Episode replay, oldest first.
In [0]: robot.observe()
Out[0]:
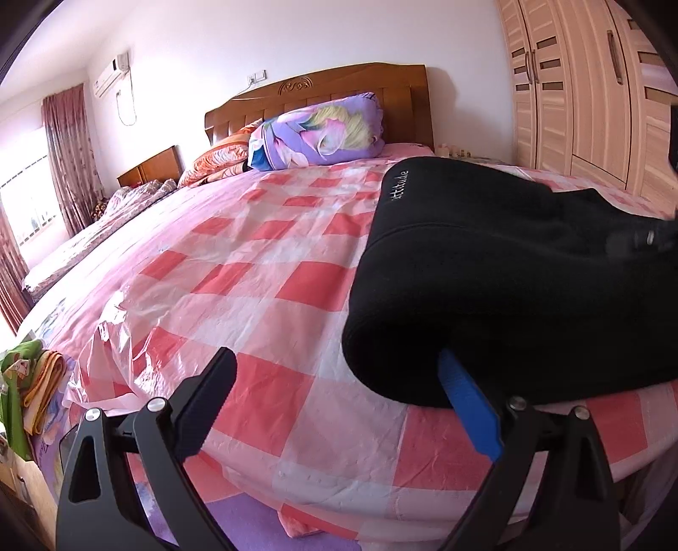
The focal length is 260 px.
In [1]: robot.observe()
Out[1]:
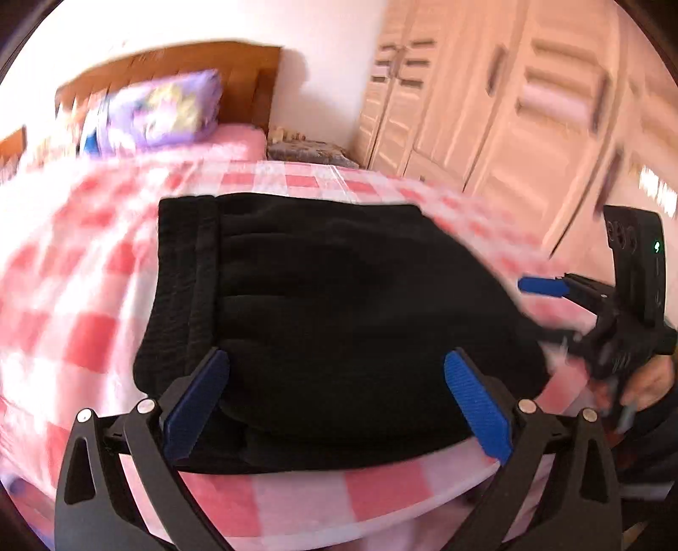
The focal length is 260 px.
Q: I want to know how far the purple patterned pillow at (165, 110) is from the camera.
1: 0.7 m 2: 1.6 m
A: 1
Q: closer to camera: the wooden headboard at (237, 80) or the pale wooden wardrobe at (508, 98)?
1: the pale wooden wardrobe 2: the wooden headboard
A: 1
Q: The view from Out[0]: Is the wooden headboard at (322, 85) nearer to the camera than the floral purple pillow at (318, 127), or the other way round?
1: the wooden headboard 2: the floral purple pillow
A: 2
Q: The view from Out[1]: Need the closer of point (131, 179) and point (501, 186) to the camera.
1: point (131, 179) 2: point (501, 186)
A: 1
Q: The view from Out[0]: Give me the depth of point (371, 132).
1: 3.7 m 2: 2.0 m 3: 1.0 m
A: 3
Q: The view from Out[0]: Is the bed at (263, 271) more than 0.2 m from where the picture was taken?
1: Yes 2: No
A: 1
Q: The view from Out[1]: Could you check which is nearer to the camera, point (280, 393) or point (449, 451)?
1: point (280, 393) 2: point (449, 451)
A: 1
